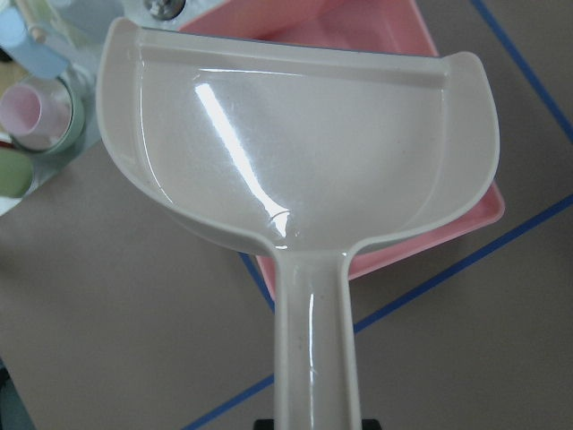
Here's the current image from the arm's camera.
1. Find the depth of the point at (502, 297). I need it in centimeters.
48.0 cm or so.
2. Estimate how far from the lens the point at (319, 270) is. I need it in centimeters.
I'd say 16.0 cm.
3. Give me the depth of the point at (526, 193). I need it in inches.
19.0 in.
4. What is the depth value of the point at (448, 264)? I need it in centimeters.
Estimated at 49.3 cm.
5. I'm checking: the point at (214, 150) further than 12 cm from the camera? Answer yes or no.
Yes.
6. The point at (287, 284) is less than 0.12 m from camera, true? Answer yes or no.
No.
